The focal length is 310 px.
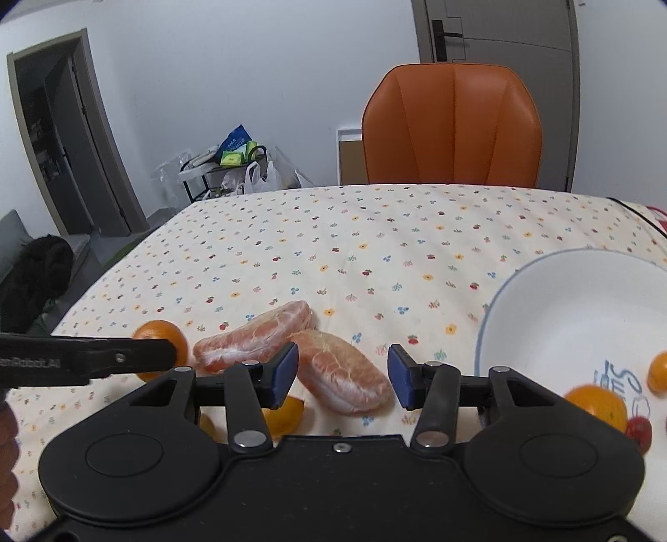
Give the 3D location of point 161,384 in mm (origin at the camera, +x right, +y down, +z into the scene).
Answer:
(-52, 31, 74)

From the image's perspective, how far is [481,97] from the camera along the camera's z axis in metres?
0.657

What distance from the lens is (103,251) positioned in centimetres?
233.8

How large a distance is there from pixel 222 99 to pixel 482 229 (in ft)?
6.689

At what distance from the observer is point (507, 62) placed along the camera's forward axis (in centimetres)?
115.0

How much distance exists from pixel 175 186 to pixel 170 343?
2.392m

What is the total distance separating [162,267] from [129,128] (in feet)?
8.667

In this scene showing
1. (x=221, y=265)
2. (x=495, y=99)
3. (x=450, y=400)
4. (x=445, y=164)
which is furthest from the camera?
(x=445, y=164)

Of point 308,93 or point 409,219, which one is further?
point 308,93

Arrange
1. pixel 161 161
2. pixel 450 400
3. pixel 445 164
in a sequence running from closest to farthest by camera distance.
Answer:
pixel 450 400, pixel 445 164, pixel 161 161

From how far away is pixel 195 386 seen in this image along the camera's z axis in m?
0.080

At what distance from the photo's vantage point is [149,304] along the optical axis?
0.271 meters

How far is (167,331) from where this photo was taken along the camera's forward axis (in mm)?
165

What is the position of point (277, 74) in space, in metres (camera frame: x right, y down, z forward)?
(-0.386, -1.190, 1.540)

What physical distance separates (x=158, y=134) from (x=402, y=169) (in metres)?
2.170

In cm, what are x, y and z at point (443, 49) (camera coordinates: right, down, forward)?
(51.8, -115.2, 122.1)

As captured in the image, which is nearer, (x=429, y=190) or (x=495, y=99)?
(x=429, y=190)

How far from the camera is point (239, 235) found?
1.146ft

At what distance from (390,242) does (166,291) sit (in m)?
0.227

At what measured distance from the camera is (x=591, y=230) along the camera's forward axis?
248 millimetres

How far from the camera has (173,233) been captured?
40.0cm

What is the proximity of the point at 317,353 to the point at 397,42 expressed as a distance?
5.592 feet
